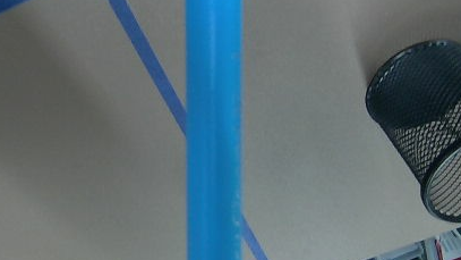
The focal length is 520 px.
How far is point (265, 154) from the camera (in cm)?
43.1
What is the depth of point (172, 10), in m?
0.338
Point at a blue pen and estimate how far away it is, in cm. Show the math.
Location: (214, 7)
Endpoints: (187, 174), (239, 174)
Apparent size = 239 − 187 = 52 px
Physical size ≈ 1.2 cm
Depth = focal length × physical size ÷ apparent size = 520 × 1.2 ÷ 52 = 12.0 cm
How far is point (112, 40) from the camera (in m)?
0.346
